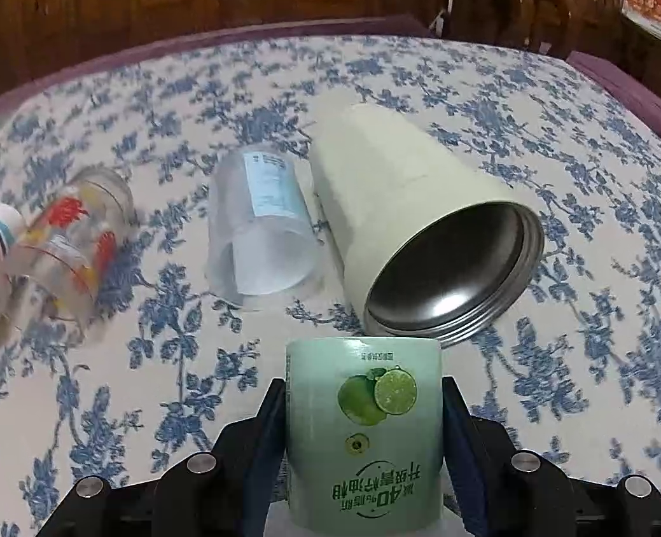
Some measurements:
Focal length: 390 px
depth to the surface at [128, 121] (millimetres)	368
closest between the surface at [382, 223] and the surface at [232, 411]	surface at [382, 223]
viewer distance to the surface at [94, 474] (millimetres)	145
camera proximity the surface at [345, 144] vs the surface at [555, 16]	surface at [345, 144]
